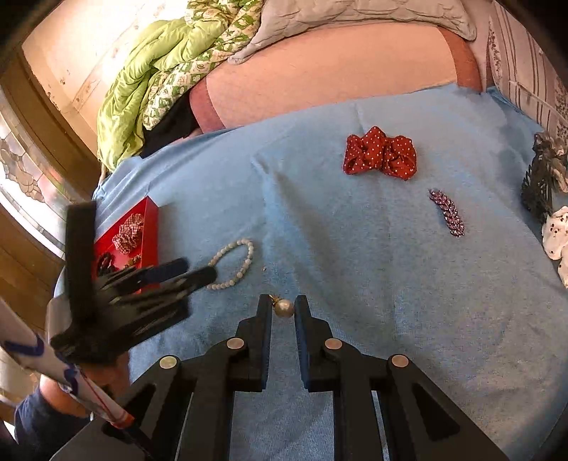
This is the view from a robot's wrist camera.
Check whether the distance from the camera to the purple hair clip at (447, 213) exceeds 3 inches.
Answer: Yes
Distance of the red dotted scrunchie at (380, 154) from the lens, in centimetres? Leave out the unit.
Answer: 20.4
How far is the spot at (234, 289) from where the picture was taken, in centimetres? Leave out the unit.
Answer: 21.3
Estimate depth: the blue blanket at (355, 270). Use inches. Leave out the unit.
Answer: 7.0
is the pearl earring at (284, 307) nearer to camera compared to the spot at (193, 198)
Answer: Yes
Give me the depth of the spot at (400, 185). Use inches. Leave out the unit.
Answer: 8.2
